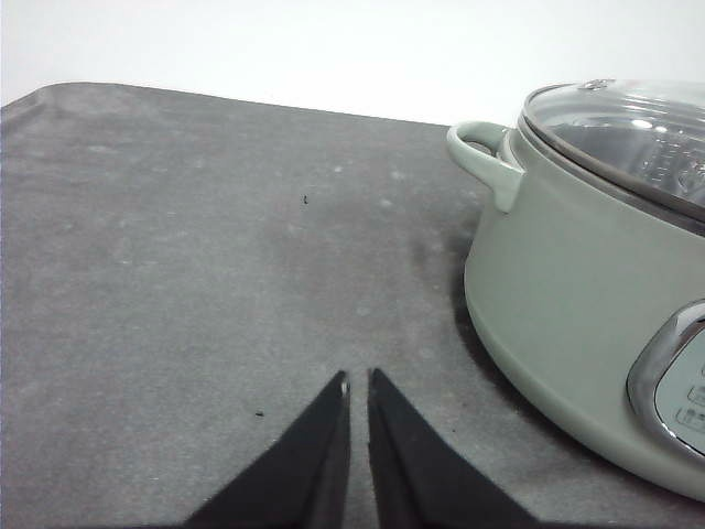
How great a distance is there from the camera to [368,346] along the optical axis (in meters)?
0.312

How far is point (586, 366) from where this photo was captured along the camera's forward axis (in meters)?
0.227

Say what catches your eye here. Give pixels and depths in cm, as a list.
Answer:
- mottled dark grey tabletop (197, 263): 36.1 cm

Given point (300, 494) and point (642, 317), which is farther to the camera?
point (642, 317)

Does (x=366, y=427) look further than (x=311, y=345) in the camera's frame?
No

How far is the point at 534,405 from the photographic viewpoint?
0.873 ft

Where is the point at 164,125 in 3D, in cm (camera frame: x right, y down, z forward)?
(-23.5, -16.1, 58.4)

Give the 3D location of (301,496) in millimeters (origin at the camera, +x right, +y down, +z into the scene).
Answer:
(-10, 36, 77)

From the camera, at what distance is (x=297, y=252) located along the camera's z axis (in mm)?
392

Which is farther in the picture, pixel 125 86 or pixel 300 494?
pixel 125 86

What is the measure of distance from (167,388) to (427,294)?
0.609 feet

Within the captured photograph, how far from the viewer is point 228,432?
24.6cm

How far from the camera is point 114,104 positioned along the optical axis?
2.041ft

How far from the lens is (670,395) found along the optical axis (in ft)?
0.649

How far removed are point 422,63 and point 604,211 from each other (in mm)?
551

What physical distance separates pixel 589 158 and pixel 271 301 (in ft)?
0.695

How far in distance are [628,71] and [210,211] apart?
624 millimetres

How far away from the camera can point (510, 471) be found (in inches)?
9.75
